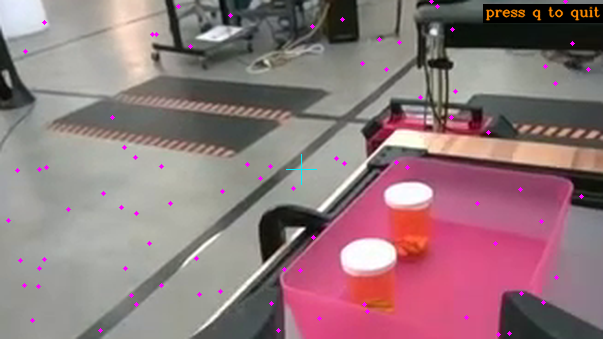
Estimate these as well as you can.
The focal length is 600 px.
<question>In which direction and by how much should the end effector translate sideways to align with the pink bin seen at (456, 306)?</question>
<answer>8.9 centimeters right.</answer>
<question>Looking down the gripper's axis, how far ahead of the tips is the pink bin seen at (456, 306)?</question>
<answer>36.2 centimeters.</answer>
